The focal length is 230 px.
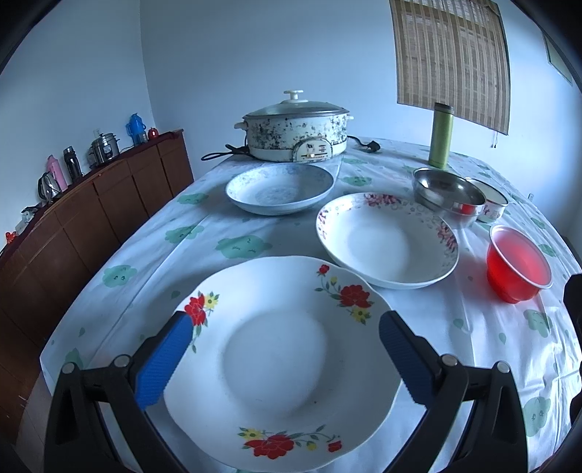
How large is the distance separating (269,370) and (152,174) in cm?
225.2

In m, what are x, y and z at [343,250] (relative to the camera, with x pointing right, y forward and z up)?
(0.059, 0.249, -0.015)

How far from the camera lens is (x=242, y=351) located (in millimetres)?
160

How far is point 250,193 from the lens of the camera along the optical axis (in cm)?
38.1

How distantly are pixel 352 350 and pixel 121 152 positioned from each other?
2.636 metres

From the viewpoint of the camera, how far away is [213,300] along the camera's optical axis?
181 millimetres

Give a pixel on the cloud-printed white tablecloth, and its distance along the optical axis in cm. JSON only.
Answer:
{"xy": [233, 248], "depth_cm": 27.1}

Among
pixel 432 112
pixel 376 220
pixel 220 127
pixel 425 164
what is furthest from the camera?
pixel 220 127

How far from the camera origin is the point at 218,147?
6.975ft

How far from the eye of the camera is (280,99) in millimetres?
1698

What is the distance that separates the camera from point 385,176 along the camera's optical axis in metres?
0.437

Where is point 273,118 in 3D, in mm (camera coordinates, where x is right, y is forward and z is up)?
(-39, 452, 266)

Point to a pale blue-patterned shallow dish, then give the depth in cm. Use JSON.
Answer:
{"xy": [280, 193], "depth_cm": 38.1}

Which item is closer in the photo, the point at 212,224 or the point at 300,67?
the point at 212,224

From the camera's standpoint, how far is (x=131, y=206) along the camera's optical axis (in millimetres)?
1632

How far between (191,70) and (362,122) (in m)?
1.753

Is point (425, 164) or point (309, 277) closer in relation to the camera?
point (309, 277)

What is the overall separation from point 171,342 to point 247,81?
2160mm

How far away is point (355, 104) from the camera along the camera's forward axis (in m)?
1.571

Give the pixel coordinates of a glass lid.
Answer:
(296, 108)
